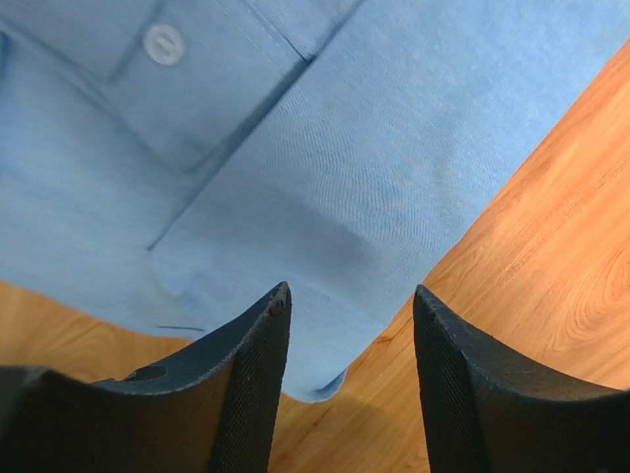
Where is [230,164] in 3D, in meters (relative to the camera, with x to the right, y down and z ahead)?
(-0.032, -0.028, 0.168)

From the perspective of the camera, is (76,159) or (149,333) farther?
(149,333)

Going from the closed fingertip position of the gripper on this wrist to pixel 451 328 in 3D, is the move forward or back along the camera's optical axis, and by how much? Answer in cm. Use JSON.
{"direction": "back", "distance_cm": 5.0}

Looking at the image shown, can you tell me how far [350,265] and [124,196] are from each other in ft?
0.320

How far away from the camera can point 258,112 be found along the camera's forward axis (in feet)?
0.517

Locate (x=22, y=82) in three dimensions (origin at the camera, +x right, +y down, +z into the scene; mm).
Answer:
(-98, -52, 152)

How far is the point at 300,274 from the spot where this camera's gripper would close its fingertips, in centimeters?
5.2

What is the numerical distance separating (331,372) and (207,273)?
8.6cm

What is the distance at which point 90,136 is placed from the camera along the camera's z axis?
0.162 metres

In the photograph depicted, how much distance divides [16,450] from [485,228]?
7.14 inches

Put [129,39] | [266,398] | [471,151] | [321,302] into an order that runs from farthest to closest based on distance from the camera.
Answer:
1. [321,302]
2. [471,151]
3. [129,39]
4. [266,398]

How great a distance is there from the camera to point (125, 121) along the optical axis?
6.27 inches

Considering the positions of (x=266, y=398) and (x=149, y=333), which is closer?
(x=266, y=398)

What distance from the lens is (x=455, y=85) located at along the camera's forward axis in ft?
0.500

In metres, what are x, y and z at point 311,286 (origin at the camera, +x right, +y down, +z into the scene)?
(-0.001, 0.023, 0.200)

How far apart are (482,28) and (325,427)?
0.224m

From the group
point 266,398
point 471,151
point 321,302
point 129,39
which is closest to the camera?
point 266,398

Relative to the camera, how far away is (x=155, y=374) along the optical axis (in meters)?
0.075

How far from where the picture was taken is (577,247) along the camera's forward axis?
0.627 feet

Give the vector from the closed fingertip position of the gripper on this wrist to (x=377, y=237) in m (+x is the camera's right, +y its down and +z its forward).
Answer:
(0.015, -0.020, 0.037)

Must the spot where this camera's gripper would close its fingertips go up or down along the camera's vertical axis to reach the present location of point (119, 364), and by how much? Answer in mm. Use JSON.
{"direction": "down", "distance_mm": 44}

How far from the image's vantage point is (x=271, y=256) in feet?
0.628

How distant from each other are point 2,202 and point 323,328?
0.470 feet

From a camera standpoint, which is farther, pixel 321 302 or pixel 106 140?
pixel 321 302

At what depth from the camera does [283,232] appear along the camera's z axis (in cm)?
18.5

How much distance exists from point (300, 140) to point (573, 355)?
197 millimetres

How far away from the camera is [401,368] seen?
9.08 inches
